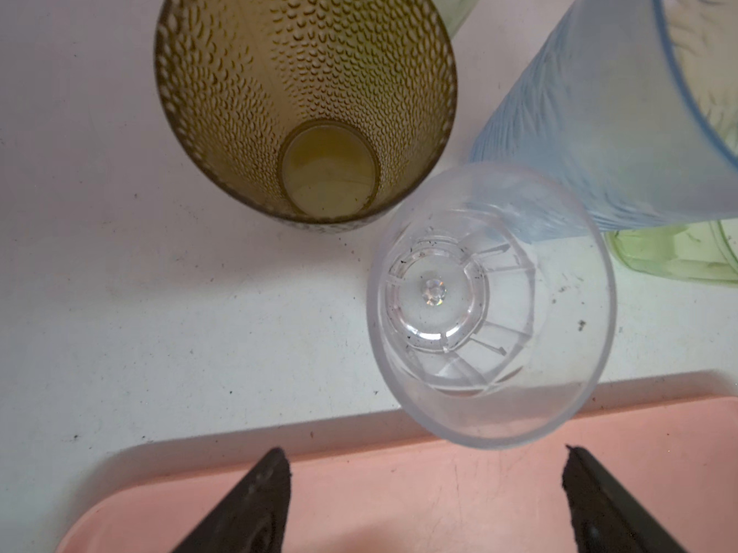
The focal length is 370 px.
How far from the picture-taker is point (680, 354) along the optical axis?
0.211 metres

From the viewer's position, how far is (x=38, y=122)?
0.619 feet

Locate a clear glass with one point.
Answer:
(489, 303)

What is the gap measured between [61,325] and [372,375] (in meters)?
0.139

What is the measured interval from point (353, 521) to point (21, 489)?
0.465 feet

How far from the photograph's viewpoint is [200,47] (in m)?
0.111

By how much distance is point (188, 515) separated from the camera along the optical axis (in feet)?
0.615

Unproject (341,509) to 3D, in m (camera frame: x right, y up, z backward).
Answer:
(-0.011, -0.107, -0.192)

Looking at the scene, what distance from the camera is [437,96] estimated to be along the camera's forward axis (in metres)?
0.111

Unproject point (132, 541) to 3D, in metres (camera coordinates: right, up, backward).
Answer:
(-0.101, -0.108, -0.186)

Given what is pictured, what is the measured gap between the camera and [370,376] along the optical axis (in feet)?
0.648

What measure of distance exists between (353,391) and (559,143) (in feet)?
0.479

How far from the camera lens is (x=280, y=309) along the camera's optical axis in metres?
0.195

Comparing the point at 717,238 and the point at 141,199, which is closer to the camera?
the point at 717,238

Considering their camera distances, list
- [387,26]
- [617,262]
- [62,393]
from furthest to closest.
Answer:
[617,262]
[62,393]
[387,26]

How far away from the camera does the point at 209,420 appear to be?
0.192 m

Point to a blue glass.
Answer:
[697, 108]

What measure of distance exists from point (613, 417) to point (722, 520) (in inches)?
4.09

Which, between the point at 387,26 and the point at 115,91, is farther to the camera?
the point at 115,91
